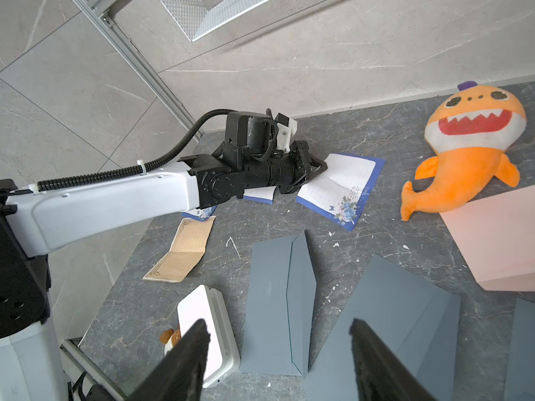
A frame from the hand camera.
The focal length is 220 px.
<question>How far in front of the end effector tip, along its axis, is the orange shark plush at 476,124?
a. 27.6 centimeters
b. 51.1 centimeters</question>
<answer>a</answer>
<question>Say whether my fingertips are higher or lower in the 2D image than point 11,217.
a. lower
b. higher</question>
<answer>a</answer>
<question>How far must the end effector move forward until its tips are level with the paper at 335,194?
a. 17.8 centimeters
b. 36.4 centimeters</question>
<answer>b</answer>
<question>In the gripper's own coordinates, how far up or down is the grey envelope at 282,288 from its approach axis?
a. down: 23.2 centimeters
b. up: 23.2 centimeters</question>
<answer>a</answer>
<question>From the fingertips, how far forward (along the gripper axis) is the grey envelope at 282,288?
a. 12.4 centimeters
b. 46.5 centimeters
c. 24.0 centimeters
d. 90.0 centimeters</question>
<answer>c</answer>
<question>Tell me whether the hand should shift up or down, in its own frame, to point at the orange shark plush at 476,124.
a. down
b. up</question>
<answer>b</answer>
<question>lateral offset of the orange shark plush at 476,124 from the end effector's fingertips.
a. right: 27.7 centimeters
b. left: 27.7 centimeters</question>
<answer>a</answer>
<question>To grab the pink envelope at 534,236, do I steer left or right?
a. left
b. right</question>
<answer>b</answer>
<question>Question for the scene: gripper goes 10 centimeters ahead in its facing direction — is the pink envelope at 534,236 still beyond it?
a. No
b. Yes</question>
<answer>b</answer>
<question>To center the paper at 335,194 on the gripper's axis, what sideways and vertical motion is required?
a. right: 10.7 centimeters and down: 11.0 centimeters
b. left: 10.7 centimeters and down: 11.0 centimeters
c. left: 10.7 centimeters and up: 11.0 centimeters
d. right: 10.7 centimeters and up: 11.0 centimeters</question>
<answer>a</answer>
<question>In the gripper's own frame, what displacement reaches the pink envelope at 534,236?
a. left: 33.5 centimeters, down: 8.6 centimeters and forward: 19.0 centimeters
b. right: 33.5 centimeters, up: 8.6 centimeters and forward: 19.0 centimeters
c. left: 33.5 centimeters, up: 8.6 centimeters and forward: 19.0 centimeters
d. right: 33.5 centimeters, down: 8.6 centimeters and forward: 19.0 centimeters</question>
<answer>d</answer>
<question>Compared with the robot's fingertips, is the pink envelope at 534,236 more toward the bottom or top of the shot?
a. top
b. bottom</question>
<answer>a</answer>
